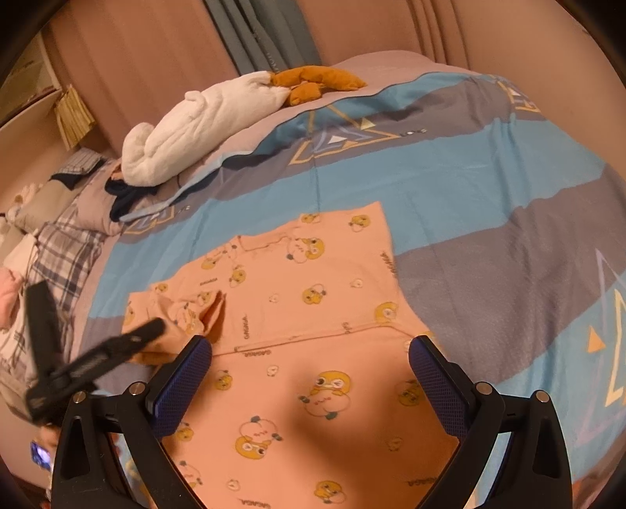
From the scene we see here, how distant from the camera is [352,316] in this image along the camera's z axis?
228 mm

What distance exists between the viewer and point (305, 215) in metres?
0.34

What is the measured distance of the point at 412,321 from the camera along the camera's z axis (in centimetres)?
20.2

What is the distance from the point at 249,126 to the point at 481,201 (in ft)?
2.00

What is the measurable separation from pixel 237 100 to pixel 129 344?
649 millimetres

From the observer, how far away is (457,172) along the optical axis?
300 millimetres

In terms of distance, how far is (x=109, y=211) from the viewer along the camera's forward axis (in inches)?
26.74

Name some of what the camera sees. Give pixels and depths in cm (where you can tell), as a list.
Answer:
- orange-brown plush toy [313, 82]: 58.5 cm
- plaid grey-and-white cloth [59, 250]
- rolled white fluffy blanket [195, 125]: 49.3 cm

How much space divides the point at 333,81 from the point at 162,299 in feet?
2.40

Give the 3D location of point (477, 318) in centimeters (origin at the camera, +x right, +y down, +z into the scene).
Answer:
(15.1, 4.6, 18.1)

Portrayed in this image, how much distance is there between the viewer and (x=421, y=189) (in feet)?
1.00

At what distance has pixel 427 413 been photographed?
15.2 centimetres

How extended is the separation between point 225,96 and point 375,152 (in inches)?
17.93

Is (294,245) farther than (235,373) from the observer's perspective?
Yes

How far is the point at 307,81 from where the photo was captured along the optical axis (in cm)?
58.6

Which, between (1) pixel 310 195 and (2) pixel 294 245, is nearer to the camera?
(2) pixel 294 245

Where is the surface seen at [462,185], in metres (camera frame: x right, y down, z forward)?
(0.213, -0.118, 0.282)

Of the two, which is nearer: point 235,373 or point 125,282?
point 235,373
